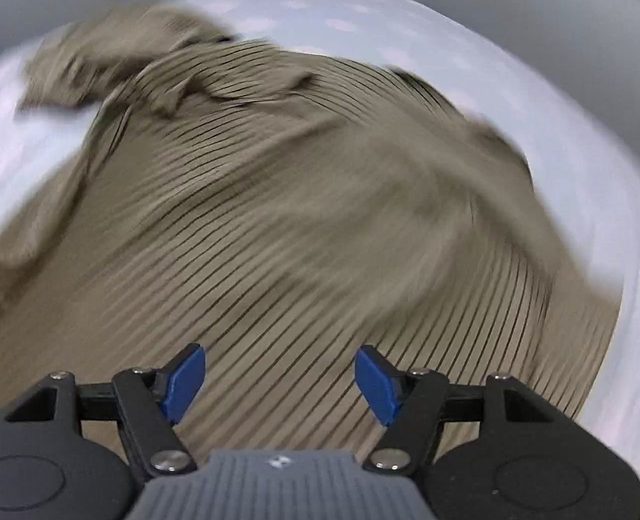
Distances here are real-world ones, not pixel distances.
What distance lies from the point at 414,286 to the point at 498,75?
2.166 feet

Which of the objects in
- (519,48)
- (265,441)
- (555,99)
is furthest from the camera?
(519,48)

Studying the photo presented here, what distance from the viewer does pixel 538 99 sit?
70.4cm

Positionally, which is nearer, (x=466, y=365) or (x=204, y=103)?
(x=466, y=365)

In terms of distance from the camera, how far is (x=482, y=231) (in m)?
0.395

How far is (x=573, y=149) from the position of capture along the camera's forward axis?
2.016 feet

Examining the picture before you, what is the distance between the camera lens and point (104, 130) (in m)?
0.368

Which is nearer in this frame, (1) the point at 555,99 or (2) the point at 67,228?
(2) the point at 67,228

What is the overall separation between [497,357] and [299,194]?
0.252 m

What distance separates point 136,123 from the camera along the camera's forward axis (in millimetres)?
387

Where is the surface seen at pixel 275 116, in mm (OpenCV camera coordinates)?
(-52, -177, 439)

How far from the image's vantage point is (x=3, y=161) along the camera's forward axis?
0.335 metres

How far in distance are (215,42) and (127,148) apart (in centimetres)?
25.8

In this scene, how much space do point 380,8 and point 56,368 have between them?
39.46 inches

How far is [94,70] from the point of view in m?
0.386

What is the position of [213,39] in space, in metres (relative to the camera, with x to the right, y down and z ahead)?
(-0.157, -0.343, 0.495)

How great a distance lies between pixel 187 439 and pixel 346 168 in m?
0.310

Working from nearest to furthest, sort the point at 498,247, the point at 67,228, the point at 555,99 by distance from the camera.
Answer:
the point at 67,228
the point at 498,247
the point at 555,99

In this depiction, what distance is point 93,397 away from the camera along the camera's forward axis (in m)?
0.075

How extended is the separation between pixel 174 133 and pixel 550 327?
18.64 inches

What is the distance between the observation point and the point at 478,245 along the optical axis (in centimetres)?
38.5

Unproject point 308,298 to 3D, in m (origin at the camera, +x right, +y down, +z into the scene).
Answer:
(-0.010, 0.033, 0.318)

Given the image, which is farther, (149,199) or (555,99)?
(555,99)
